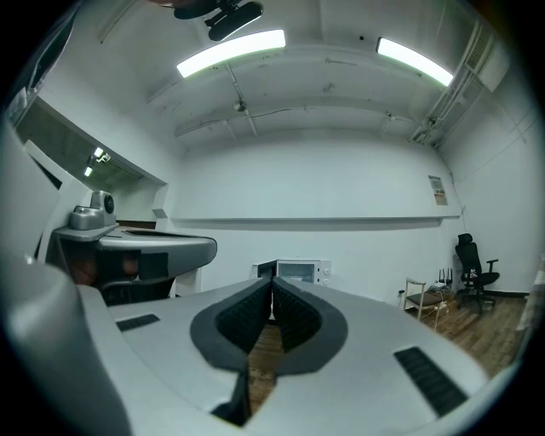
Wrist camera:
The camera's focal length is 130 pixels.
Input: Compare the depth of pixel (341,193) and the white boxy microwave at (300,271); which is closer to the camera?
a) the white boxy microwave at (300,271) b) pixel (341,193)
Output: a)
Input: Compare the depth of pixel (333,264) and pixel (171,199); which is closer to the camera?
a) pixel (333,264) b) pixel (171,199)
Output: a)
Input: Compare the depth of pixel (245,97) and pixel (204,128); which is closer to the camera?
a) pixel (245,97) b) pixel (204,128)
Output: a)
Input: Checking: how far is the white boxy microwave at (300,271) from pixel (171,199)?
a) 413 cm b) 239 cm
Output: b)
